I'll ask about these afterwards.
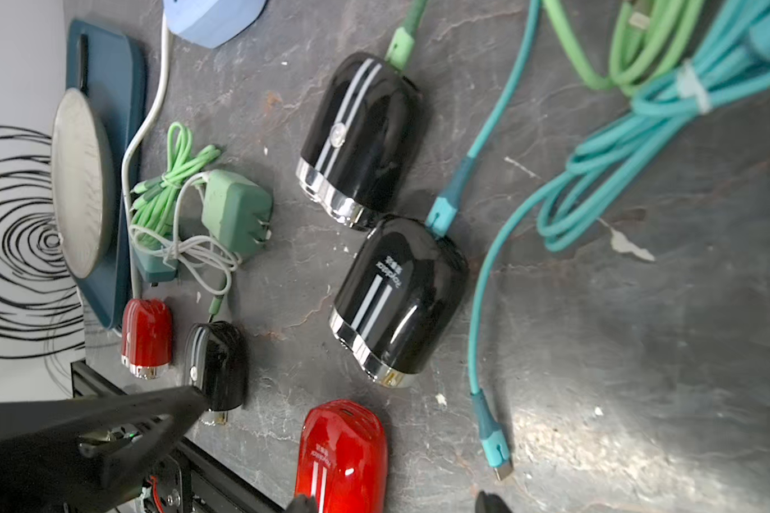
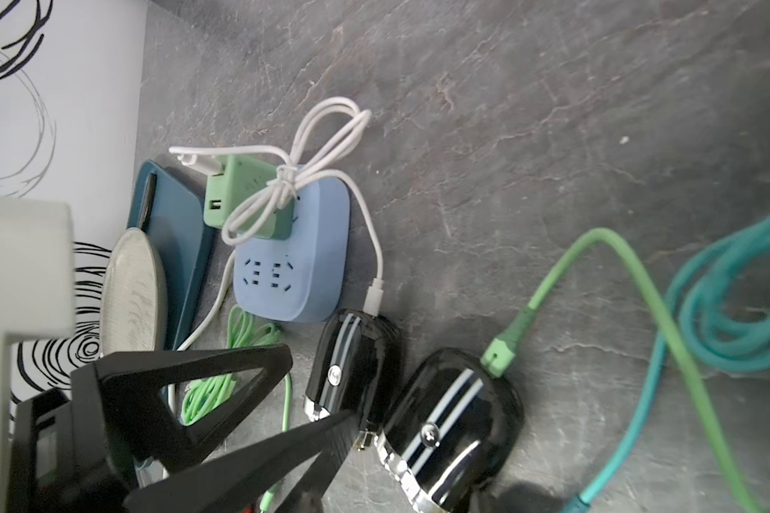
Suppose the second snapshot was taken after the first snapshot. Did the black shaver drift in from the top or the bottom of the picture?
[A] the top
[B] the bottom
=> A
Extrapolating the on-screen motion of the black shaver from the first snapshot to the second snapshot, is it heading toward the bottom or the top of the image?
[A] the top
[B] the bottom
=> B
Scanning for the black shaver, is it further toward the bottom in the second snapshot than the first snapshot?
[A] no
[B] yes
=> B
